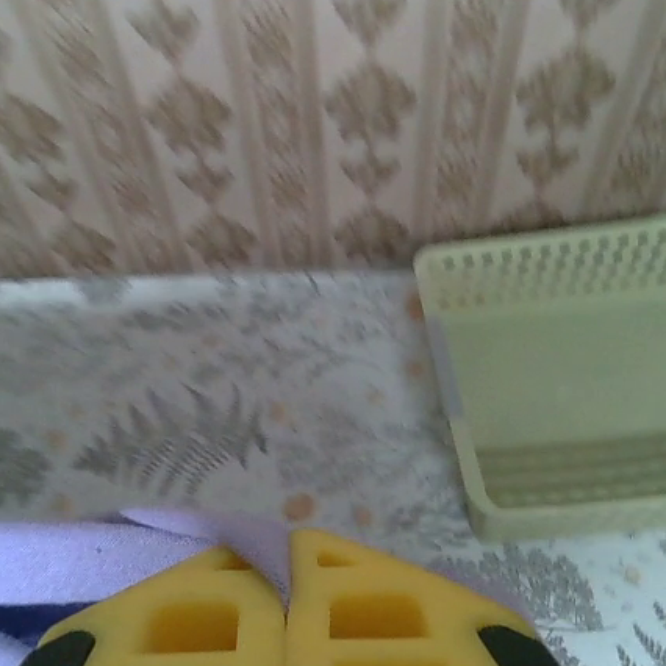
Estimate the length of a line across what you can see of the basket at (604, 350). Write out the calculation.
Physical size ≈ 21.6 cm
Edge pixels: (592, 228), (618, 528)
Apparent size = √((618 − 592)² + (528 − 228)²) = 301 px
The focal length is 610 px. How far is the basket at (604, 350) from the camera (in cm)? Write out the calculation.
Depth = focal length × physical size / apparent size = 610 × 21.6 / 301 = 43.8 cm
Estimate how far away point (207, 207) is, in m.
0.553
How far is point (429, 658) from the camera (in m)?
0.059
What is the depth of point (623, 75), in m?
0.430
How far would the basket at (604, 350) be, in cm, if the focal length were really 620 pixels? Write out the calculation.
Depth = focal length × physical size / apparent size = 620 × 21.6 / 301 = 44.5 cm
